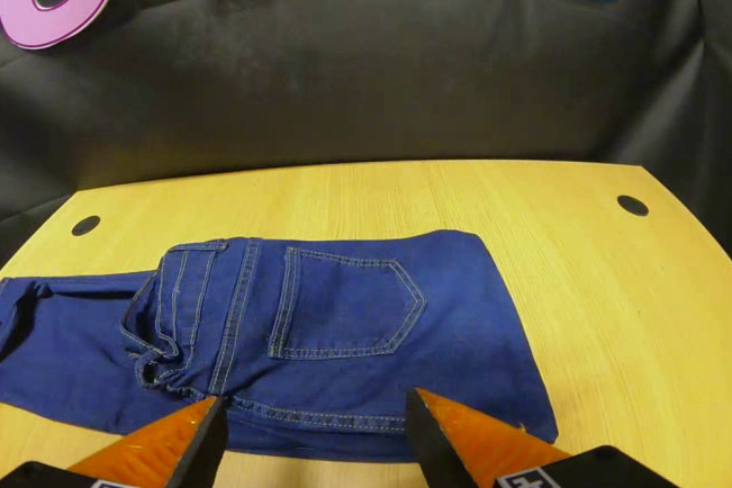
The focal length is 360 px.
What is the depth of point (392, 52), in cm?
42.5
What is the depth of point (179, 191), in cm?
61.0
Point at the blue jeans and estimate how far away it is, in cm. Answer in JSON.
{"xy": [305, 327], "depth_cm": 29.4}
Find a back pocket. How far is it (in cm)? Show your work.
Location: (350, 305)
Edge pixels: (280, 302), (416, 319)
Size in pixels = √((416 − 280)² + (319 − 302)²) = 137 px
Physical size ≈ 11.7 cm
Depth = focal length × physical size ÷ size in pixels = 360 × 11.7 ÷ 137 = 30.7 cm
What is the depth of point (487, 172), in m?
0.519
